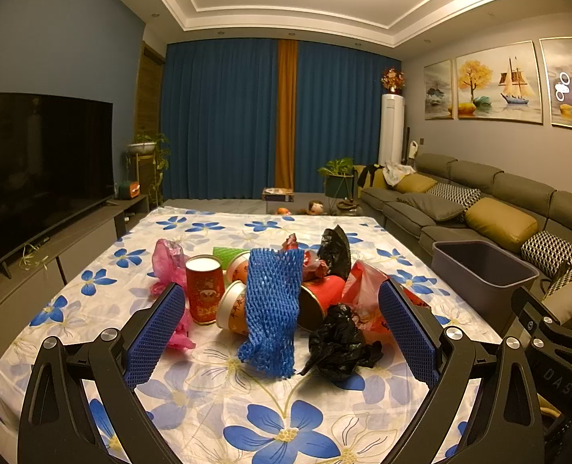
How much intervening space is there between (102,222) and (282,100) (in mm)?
2783

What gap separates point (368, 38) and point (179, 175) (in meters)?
3.40

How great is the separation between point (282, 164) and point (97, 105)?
255.9 cm

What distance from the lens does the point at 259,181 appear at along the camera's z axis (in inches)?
136.13

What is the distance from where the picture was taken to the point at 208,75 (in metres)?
2.81

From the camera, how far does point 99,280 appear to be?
0.38 metres

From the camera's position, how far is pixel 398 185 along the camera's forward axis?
2.56 meters

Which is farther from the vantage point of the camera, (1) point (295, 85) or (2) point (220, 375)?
(1) point (295, 85)

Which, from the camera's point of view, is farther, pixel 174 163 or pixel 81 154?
pixel 174 163

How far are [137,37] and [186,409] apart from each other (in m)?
3.22

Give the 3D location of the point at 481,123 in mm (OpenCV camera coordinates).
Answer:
(2044, -1083, 1724)

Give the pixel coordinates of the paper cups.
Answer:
(233,307)

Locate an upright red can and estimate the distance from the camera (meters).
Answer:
(205, 291), 0.319 meters

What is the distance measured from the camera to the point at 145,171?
2.12 meters

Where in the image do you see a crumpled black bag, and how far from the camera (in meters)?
(341, 343), 0.254 meters

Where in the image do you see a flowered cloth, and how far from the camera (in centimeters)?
(285, 423), 19.2 centimeters

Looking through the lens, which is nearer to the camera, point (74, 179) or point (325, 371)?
point (325, 371)

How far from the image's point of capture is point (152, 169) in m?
2.14

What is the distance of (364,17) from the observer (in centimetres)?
208.9

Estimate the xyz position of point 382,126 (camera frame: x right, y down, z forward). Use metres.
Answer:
(1.433, -1.529, 3.151)

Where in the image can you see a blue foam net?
(273, 311)

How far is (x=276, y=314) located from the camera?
0.946 feet
